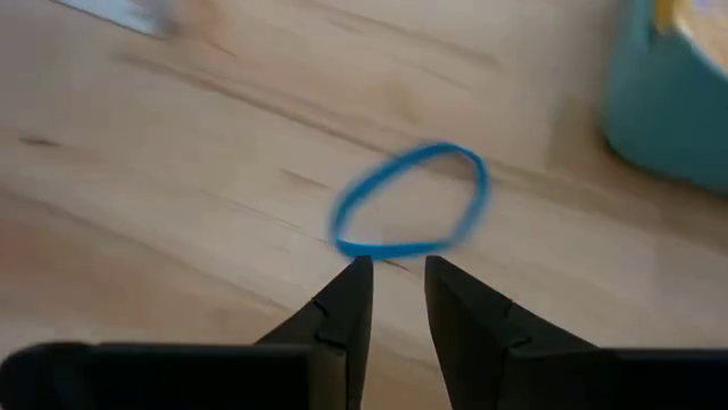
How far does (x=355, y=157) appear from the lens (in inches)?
6.55

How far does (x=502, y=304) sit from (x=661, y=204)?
13.5 centimetres

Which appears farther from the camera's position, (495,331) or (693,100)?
(693,100)

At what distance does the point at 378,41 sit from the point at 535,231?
12.1cm

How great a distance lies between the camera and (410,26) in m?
0.194

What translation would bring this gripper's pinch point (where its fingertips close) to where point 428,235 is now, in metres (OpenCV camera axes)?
(0.016, -0.007, 0.044)

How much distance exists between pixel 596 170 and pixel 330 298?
148 millimetres

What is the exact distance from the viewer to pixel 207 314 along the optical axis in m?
0.141

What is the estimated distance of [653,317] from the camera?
140 millimetres

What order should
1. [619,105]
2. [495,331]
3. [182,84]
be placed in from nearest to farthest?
1. [495,331]
2. [619,105]
3. [182,84]

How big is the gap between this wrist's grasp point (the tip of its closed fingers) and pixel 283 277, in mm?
57

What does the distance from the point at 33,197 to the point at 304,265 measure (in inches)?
4.80

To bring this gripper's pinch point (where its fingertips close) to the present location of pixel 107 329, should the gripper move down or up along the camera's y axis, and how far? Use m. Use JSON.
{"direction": "down", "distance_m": 0.028}

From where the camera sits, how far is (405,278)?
0.147 m

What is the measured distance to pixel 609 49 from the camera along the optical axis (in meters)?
0.191

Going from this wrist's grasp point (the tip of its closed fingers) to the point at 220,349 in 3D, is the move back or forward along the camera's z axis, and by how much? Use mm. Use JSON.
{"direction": "back", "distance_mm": 72}

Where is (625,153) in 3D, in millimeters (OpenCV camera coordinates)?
(115, -23, 162)

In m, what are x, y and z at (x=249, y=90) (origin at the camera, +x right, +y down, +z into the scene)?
(-0.055, -0.056, 0.179)

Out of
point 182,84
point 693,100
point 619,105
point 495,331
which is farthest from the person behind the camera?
point 182,84

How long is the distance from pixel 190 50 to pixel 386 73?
10.0 cm

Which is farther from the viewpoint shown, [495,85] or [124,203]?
[495,85]

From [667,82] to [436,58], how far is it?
0.316 ft

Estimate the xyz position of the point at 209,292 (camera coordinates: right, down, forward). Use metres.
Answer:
(-0.060, 0.033, 0.144)

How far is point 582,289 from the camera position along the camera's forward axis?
5.74 inches

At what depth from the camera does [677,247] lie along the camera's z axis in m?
0.151

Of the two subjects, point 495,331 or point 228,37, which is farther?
point 228,37

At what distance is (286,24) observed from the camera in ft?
0.637
